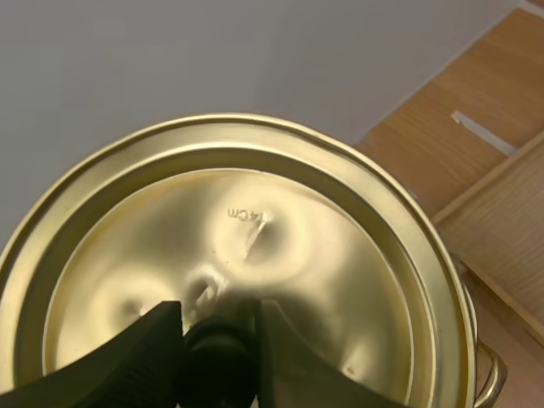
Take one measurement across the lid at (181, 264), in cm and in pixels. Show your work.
Physical size: about 15.6 cm
Edge pixels: (8, 244), (464, 298)
Apparent size = sqrt((464 - 8)^2 + (298 - 244)^2) = 459 px
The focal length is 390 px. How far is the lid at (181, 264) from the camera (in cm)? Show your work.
Distance = focal length * physical size / apparent size = 390 * 15.6 / 459 = 13.3 cm
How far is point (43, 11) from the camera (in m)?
0.227
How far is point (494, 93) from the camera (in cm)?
46.1
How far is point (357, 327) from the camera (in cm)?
14.1
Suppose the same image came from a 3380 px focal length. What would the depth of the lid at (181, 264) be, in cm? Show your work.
Distance = focal length * physical size / apparent size = 3380 * 15.6 / 459 = 114.9 cm
